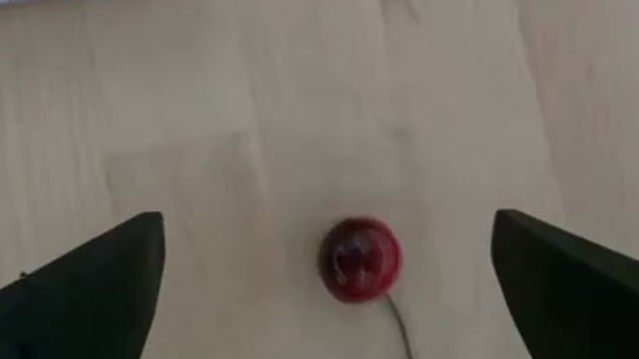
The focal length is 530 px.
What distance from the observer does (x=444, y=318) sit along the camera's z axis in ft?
0.555

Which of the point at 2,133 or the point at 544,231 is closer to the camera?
the point at 544,231

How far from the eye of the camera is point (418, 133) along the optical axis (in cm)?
17.0

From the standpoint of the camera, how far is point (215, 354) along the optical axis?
0.508 feet

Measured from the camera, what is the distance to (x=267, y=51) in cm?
16.1

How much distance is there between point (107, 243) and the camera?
8.5cm

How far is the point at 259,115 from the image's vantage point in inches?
6.28

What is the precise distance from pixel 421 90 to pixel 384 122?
0.016 metres

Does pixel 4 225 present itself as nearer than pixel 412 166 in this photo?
Yes

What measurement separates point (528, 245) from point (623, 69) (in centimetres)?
12.2

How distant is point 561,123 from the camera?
18.0cm

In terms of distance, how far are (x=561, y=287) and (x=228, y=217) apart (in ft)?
0.311

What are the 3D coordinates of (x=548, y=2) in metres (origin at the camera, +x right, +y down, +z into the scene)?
(0.077, -0.060, 0.181)

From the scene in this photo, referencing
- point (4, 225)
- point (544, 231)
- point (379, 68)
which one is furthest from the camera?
point (379, 68)

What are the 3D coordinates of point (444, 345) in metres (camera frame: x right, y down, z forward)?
(0.038, 0.050, 0.169)

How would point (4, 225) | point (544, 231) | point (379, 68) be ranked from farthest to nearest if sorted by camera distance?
point (379, 68) > point (4, 225) > point (544, 231)

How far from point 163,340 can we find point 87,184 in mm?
50

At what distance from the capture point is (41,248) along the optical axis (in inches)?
5.75

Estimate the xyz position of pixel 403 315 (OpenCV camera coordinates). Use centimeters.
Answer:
(2.5, 4.1, 16.6)

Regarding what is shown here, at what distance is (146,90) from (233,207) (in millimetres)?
43

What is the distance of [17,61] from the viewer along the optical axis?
146 millimetres

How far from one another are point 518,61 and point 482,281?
0.072m

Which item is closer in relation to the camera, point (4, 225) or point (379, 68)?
point (4, 225)
